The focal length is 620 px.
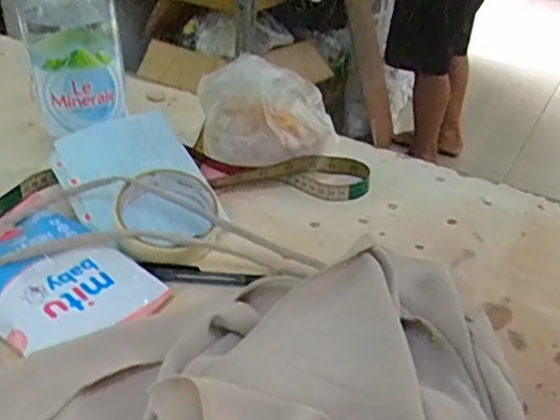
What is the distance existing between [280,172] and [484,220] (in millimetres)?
200

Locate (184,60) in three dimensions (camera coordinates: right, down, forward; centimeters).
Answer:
(-27.1, -42.6, 177.7)

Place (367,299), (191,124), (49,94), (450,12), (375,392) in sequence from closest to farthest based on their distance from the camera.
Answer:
(375,392)
(367,299)
(49,94)
(191,124)
(450,12)

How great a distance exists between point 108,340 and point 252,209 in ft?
0.654

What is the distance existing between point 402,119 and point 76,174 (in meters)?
1.849

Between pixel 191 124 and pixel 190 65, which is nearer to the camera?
pixel 191 124

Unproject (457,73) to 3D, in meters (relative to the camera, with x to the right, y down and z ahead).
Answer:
(0.536, -0.414, 1.857)

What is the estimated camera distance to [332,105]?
227.4 centimetres

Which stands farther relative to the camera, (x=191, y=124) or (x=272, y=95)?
(x=191, y=124)

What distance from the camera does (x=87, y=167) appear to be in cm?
55.9

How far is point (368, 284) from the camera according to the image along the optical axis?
423mm

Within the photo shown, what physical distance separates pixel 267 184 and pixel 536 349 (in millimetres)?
284

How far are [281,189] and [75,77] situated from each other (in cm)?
21.4

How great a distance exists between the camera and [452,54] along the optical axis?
69.32 inches

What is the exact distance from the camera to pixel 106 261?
48.2 cm

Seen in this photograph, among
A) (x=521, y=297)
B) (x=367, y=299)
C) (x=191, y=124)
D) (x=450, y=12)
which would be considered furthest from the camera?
(x=450, y=12)

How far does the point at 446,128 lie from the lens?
2.083 m

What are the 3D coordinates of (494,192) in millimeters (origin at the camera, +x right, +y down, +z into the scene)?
(213, -17, 606)

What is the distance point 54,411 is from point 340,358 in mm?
174

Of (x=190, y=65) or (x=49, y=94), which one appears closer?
(x=49, y=94)

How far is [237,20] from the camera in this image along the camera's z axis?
1.711 meters

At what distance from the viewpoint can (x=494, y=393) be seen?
1.180 ft

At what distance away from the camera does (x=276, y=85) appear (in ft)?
1.970
